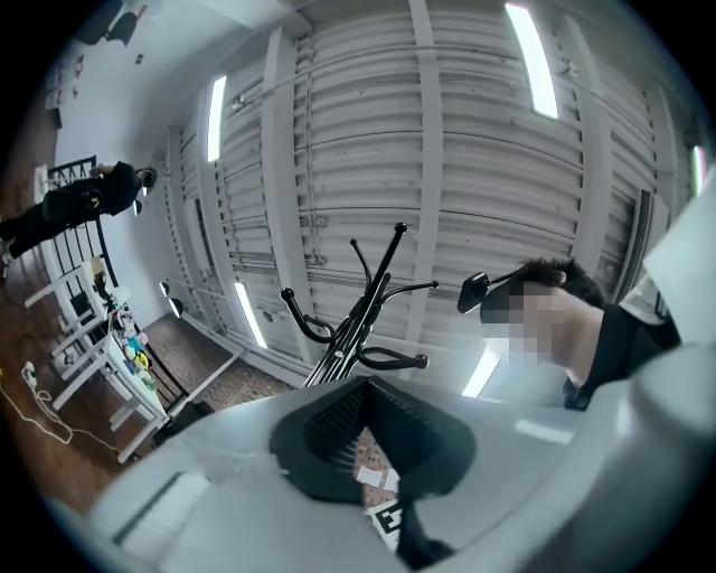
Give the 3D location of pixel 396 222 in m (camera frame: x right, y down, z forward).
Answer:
(0.318, -0.735, 1.650)

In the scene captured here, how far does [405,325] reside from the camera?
218.1cm

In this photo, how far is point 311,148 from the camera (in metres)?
1.53

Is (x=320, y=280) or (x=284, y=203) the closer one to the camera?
(x=284, y=203)

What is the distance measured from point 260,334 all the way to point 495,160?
374.0cm

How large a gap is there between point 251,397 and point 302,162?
3880 mm

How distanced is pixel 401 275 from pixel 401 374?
1.40 m

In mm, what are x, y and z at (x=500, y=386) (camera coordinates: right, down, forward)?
(2016, 1404, 1924)

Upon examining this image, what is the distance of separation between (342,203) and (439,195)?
1034 millimetres

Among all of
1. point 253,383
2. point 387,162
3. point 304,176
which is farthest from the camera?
point 253,383

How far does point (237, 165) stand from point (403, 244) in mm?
2845

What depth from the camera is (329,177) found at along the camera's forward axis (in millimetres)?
1644

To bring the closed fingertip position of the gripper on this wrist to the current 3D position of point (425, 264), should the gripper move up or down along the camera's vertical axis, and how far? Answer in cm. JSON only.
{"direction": "up", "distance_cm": 31.6}

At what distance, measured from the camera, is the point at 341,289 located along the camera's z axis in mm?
2263

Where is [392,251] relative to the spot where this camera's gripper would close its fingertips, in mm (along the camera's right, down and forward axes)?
(38, -126, 177)

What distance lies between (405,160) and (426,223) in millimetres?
687

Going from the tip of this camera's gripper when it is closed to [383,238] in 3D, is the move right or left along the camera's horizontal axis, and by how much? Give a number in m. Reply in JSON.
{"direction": "right", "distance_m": 0.181}

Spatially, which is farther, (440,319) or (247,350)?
(247,350)

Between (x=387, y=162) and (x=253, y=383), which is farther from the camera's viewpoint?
(x=253, y=383)

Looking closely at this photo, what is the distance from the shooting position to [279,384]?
2840 millimetres

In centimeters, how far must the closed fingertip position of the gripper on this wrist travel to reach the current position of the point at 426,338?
226.1

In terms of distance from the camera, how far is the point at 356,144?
4.601 ft

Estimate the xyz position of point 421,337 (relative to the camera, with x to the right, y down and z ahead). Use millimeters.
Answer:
(744, 599, 2167)

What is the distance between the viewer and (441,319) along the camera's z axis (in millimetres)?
1963

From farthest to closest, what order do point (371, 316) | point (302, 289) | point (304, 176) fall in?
point (302, 289) > point (304, 176) > point (371, 316)

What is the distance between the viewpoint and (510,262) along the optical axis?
140.8 cm

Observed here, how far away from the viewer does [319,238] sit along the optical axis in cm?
203.0
